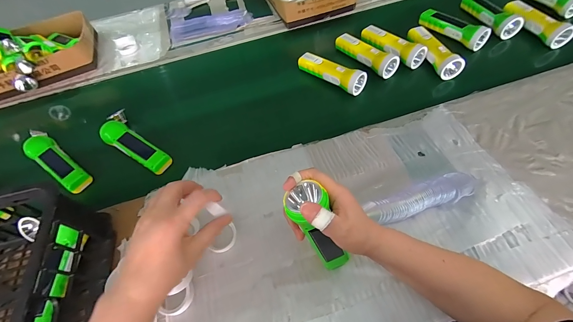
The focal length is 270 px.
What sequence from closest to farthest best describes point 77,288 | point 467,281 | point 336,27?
point 467,281 → point 77,288 → point 336,27

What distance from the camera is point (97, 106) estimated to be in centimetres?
74.5

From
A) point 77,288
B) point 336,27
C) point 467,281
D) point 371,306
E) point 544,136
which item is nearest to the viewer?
point 467,281

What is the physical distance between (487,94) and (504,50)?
0.559ft

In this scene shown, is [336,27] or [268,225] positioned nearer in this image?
[268,225]

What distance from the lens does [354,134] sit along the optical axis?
52.5 centimetres

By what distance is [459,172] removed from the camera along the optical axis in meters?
0.446

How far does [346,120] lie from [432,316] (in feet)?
1.308

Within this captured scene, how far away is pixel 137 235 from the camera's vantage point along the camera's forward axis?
298 millimetres

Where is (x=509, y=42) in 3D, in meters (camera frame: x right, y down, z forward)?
(0.501, -0.266, 0.586)

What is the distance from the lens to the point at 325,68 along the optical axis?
58.2cm

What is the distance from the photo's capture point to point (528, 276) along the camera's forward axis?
0.373 meters

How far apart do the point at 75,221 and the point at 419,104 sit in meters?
0.679

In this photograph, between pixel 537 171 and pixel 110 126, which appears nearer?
pixel 537 171

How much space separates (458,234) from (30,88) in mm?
899

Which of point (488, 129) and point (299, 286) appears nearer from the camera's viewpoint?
point (299, 286)

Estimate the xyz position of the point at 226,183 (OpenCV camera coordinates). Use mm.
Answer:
(-107, 40, 500)

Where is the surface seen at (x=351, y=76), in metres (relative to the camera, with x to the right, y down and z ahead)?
(0.135, -0.174, 0.552)

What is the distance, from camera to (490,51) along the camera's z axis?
0.609m

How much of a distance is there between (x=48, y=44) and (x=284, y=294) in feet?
2.506

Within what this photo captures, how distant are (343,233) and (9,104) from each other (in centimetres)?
79.5

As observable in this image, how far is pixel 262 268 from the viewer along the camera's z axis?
0.423 meters

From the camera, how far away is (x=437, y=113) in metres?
0.528
